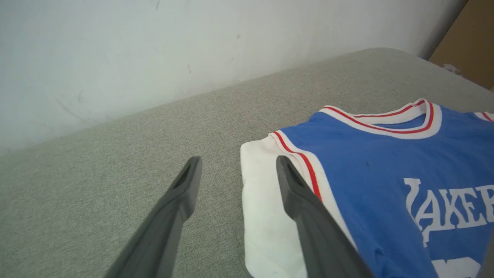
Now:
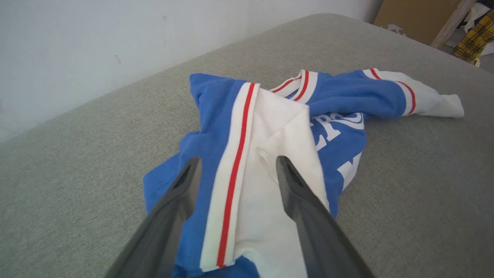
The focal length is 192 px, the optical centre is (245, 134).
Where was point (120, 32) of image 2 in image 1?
[197, 44]
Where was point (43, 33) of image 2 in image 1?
[132, 36]
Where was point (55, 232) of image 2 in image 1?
hidden
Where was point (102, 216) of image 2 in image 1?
[193, 227]
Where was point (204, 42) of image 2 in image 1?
[266, 62]
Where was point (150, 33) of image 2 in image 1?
[222, 48]
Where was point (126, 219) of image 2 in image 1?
[218, 236]
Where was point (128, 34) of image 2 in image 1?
[203, 47]
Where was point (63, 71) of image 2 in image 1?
[139, 72]
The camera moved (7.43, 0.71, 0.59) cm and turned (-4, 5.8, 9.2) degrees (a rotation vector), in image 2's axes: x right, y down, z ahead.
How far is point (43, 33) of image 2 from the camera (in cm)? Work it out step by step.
In image 1: (132, 36)
Lens distortion: too large to triangulate
Depth by eye ~ 30.4 cm
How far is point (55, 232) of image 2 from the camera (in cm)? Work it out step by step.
In image 1: hidden, so can't triangulate
Depth by eye ~ 15.4 cm
